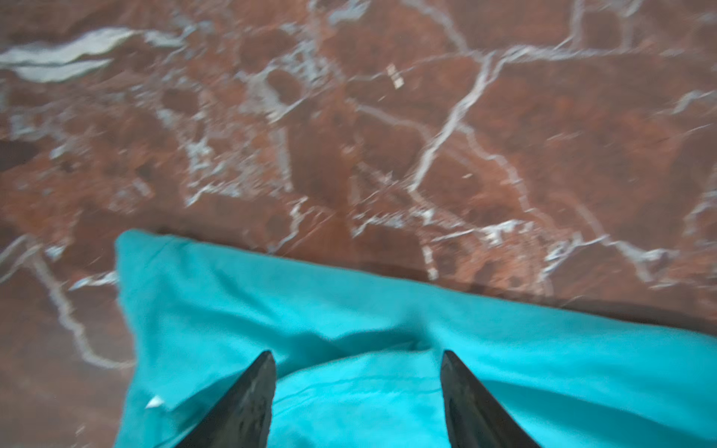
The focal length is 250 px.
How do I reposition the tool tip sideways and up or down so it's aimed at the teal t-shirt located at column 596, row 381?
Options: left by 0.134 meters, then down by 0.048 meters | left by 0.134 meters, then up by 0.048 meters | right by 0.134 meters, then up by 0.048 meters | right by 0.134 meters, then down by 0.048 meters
right by 0.134 meters, then down by 0.048 meters
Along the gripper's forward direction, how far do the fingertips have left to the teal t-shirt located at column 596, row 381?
0.024 meters.
